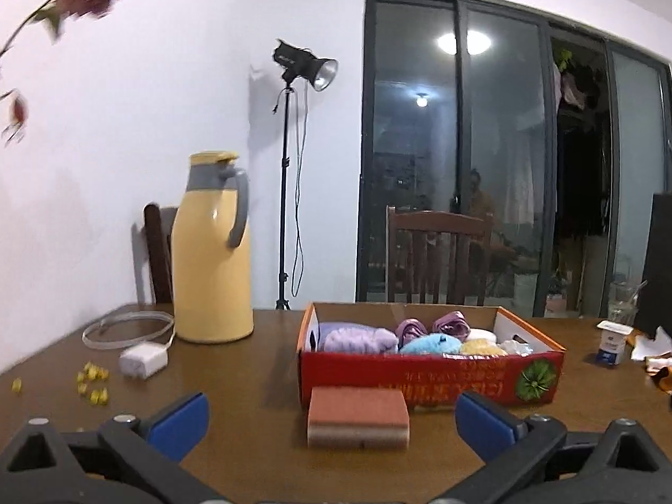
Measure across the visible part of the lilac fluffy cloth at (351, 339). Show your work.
Physical size ≈ 9.9 cm
Endpoints: (325, 338), (397, 342)
Size in the image = √((397 - 325)² + (342 - 338)²) = 72 px
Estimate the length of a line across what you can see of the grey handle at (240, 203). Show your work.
Physical size ≈ 12.0 cm
Endpoints: (235, 248), (244, 172)
Size in the image = √((244 - 235)² + (248 - 172)²) = 77 px
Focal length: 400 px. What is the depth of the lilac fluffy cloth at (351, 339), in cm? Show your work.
Depth = focal length × physical size / size in the image = 400 × 9.9 / 72 = 55.0 cm
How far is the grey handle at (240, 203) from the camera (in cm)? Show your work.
Depth = focal length × physical size / size in the image = 400 × 12.0 / 77 = 62.3 cm
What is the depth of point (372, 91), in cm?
203.0
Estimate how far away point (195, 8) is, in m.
1.04
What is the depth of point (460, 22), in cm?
189.0
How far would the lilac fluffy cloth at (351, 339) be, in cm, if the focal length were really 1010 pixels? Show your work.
Depth = focal length × physical size / size in the image = 1010 × 9.9 / 72 = 138.9 cm
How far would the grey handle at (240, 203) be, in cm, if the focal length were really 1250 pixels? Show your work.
Depth = focal length × physical size / size in the image = 1250 × 12.0 / 77 = 194.8 cm
